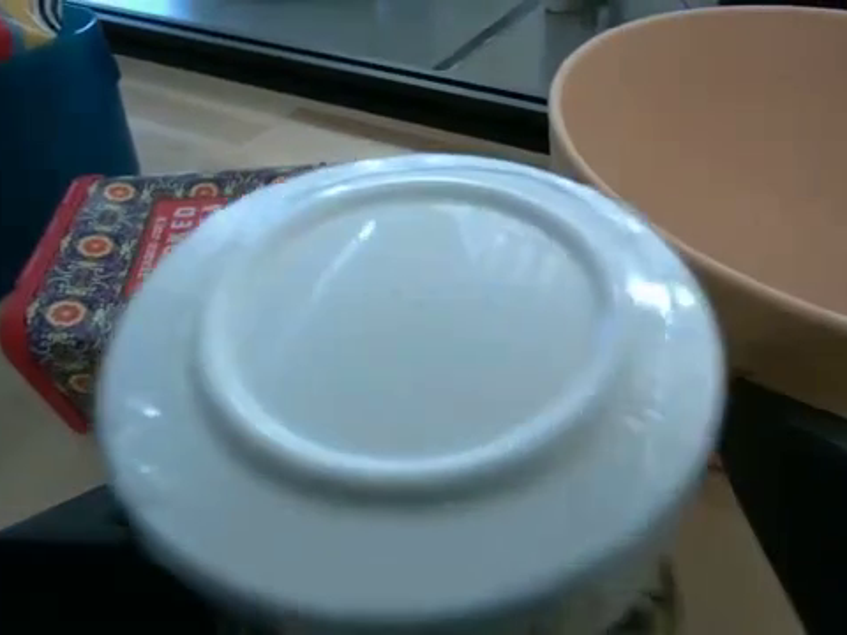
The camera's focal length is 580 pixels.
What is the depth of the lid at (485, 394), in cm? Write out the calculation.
Actual span ≈ 4.3 cm
Edges: (97, 394), (724, 394)
Span in the image = 724 - 97 = 627 px
Depth = focal length · actual span / span in the image = 580 · 4.3 / 627 = 4.0 cm
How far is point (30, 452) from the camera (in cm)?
15.5
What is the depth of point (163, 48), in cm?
32.1
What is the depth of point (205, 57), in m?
0.312
